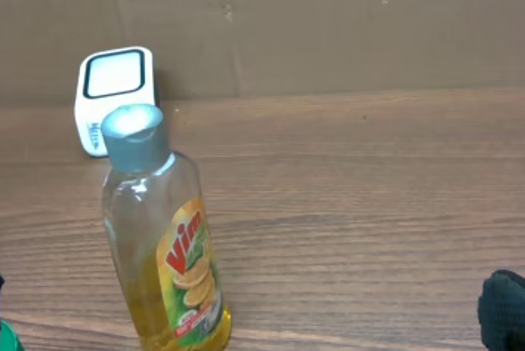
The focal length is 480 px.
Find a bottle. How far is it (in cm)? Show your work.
Location: (153, 199)
Edge pixels: (112, 252), (209, 230)
Size in the image = sqrt((209 - 112)^2 + (252 - 230)^2) = 99 px
Actual size ≈ 5.2 cm
Distance = focal length * actual size / size in the image = 480 * 5.2 / 99 = 25.2 cm
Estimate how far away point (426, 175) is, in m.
0.44
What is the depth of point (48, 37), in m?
0.69
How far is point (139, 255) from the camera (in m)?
0.24
